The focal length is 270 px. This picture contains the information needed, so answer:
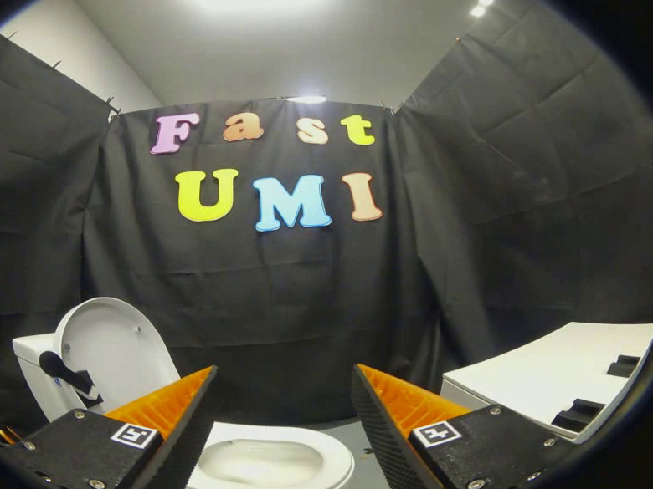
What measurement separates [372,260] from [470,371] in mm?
951

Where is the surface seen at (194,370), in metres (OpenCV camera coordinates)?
(-0.550, 0.622, 0.956)

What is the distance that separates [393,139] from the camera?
60.99 inches

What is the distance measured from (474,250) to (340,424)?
41.09 inches

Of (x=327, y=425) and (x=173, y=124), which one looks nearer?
(x=327, y=425)

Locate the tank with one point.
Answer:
(34, 369)

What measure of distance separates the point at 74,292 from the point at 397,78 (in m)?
3.359

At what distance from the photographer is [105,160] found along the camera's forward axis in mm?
1098

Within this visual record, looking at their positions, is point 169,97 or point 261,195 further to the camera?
point 169,97

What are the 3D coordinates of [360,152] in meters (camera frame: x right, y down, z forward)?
(0.209, -0.619, 1.526)

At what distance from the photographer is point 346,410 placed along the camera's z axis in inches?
41.64

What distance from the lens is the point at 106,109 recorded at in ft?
3.913

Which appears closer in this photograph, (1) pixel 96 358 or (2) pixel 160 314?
(1) pixel 96 358

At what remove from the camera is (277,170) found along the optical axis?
139.0 cm

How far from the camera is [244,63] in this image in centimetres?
217.4

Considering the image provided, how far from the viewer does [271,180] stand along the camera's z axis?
135.5 centimetres

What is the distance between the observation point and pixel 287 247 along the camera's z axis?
124.5 cm

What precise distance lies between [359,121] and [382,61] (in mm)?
1388
